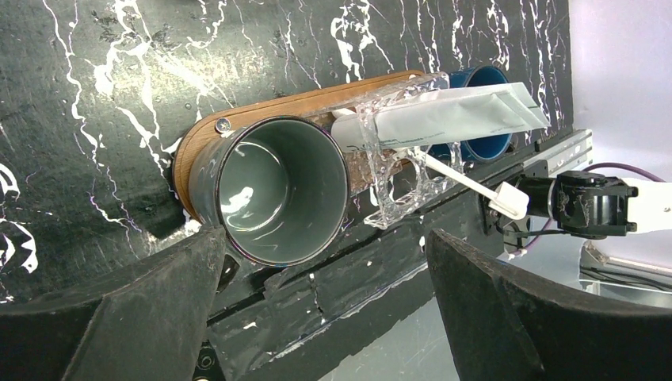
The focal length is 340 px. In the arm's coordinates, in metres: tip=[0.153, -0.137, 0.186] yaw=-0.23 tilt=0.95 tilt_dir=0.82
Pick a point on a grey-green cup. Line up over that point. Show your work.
Grey-green cup: pixel (269, 186)
Spot straight below the gripper: (221, 203)
Error right in the image ≈ 0.039 m
Error up in the image ≈ 0.012 m
Image right, in the arm's axes = (cos(yaw), sin(yaw)) = (cos(-0.23), sin(-0.23)) = (0.974, -0.228)
Image up, in the arm's axes = (-sin(yaw), cos(yaw)) = (0.228, 0.974)
Move = error right · image right + error up · image up = 0.039 · (0.974, -0.228) + 0.012 · (0.228, 0.974) = (0.041, 0.003) m
New position = tip + move = (0.153, -0.137) + (0.041, 0.003) = (0.194, -0.134) m
Length of the move = √(0.041² + 0.003²) = 0.041 m
Lined up to begin with (within 0.02 m)? 0.041 ≥ 0.02, so no
